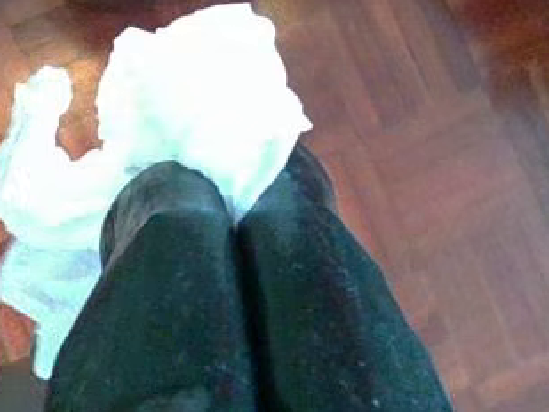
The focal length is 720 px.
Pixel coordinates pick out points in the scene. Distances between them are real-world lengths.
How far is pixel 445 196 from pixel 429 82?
105 millimetres

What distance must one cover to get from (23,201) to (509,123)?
633mm

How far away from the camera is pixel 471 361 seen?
700 mm

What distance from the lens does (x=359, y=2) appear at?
646 mm

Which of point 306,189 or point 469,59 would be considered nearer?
point 306,189

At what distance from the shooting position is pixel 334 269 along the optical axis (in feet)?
0.215

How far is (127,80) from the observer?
0.094 meters

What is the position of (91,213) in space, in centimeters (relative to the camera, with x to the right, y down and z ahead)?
(-2.6, 0.1, 10.0)

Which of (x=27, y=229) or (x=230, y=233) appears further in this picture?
(x=27, y=229)

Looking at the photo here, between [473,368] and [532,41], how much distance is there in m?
0.306

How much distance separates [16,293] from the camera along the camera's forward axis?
0.382 ft

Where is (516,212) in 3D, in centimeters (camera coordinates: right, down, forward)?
(22.0, 0.4, 69.0)

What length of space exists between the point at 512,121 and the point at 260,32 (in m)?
0.622

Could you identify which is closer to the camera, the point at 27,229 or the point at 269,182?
the point at 269,182

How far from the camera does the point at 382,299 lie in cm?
6.8

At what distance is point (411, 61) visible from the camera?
0.659m

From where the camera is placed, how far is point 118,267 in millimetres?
65
